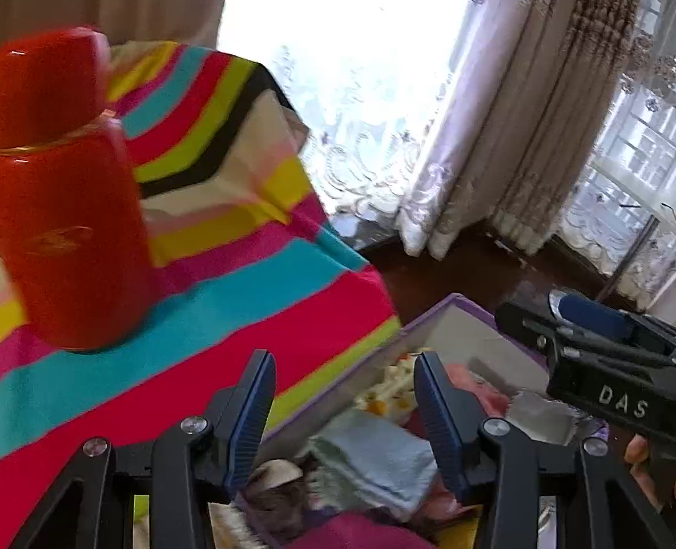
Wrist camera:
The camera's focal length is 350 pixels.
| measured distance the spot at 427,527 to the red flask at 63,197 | 362 mm. |
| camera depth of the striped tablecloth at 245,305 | 303 mm. |
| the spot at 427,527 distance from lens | 238 mm. |
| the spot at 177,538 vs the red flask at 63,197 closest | The spot at 177,538. |
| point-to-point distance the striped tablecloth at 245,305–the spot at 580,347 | 259 mm. |
